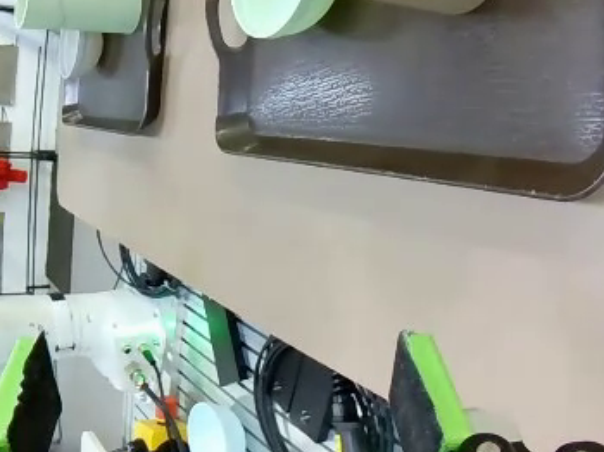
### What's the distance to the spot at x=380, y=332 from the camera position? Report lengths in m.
0.449 metres.

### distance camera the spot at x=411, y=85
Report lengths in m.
0.411 metres.

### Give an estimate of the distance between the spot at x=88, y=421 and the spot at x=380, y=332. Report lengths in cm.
364.1 centimetres.

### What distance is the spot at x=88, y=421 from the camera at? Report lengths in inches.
142.6 inches.

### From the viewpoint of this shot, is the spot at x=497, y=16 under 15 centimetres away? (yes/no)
No.

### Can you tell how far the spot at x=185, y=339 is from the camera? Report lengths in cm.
100.6 centimetres.

